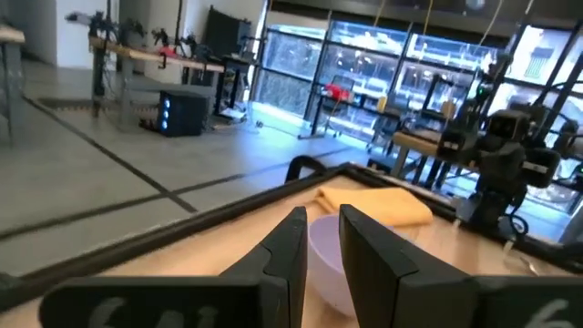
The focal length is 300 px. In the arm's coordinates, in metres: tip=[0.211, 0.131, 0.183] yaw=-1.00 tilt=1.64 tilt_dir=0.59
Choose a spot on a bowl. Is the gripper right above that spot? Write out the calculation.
Bowl: at (329, 282)
Spot straight below the gripper: below the image
Error right in the image ≈ 0.065 m
Error up in the image ≈ 0.162 m
Image right, in the arm's axes = (cos(yaw), sin(yaw)) = (cos(-1.00), sin(-1.00)) = (0.540, -0.841)
Image up, in the arm's axes = (-sin(yaw), cos(yaw)) = (0.841, 0.540)
Move = error right · image right + error up · image up = 0.065 · (0.540, -0.841) + 0.162 · (0.841, 0.540) = (0.171, 0.033) m
Goal = tip + move = (0.211, 0.131) + (0.171, 0.033) = (0.382, 0.164) m
Length of the move = √(0.171² + 0.033²) = 0.174 m
Lined up (within 0.02 m)? 0.174 ≥ 0.02, so no
